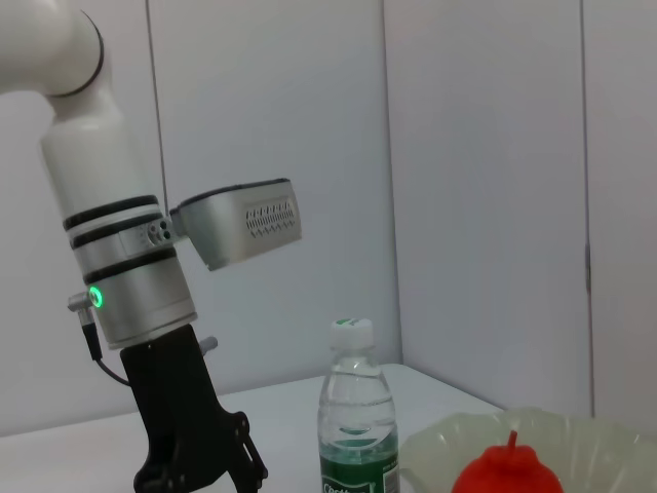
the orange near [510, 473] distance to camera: 458 mm.
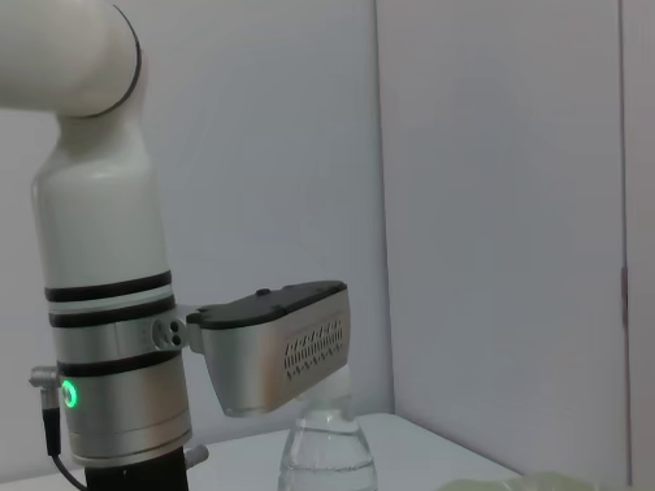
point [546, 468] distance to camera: 728 mm.
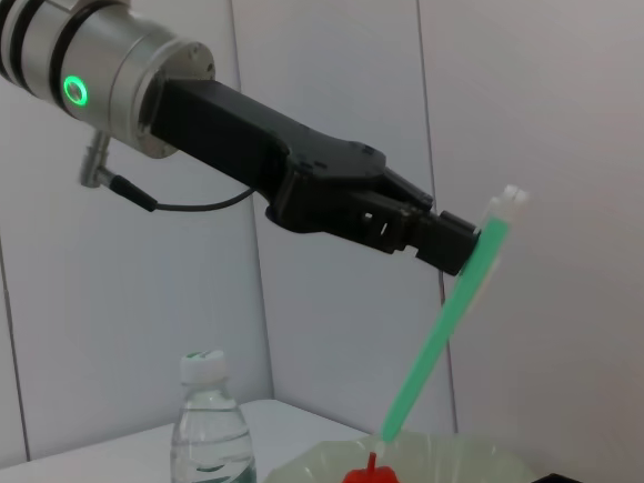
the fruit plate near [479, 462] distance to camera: 593 mm.
